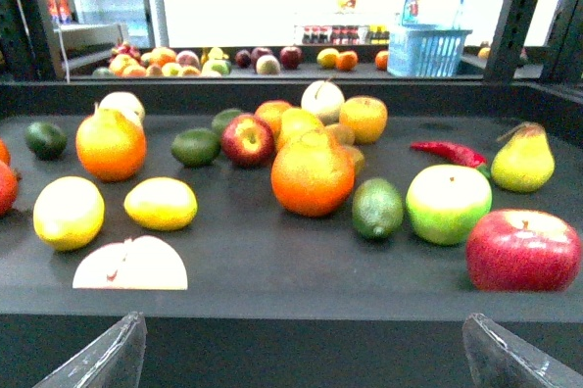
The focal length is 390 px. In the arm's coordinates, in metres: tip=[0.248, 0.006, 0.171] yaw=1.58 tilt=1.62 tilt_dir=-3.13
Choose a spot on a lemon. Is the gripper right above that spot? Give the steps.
Lemon: at (159, 203)
Going straight down, the gripper lands: below the picture
Offset right in the picture: about -0.133 m
Offset up in the picture: about 0.318 m
Picture right, in the arm's axes = (cos(yaw), sin(yaw)) = (cos(1.58), sin(1.58)) = (-0.009, 1.000)
Picture up, in the arm's axes = (-sin(yaw), cos(yaw)) = (-1.000, -0.009)
Move = offset right * picture right + offset up * picture up = -0.133 * (-0.009, 1.000) + 0.318 * (-1.000, -0.009) = (-0.317, -0.136) m
New position = tip + move = (0.248, 0.006) + (-0.317, -0.136) = (-0.069, -0.130) m
Length of the move = sqrt((-0.317)^2 + (-0.136)^2) = 0.345 m
Lined up (within 0.02 m)? 0.345 >= 0.02, so no
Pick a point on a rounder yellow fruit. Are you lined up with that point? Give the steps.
Rounder yellow fruit: at (69, 211)
Going straight down, the gripper lands: below the picture
Offset right in the picture: about -0.213 m
Offset up in the picture: about 0.281 m
Picture right, in the arm's axes = (cos(yaw), sin(yaw)) = (cos(1.58), sin(1.58)) = (-0.009, 1.000)
Picture up, in the arm's axes = (-sin(yaw), cos(yaw)) = (-1.000, -0.009)
Move = offset right * picture right + offset up * picture up = -0.213 * (-0.009, 1.000) + 0.281 * (-1.000, -0.009) = (-0.279, -0.216) m
New position = tip + move = (0.248, 0.006) + (-0.279, -0.216) = (-0.031, -0.210) m
Length of the move = sqrt((-0.279)^2 + (-0.216)^2) = 0.353 m
Lined up (within 0.02 m)? 0.353 >= 0.02, so no
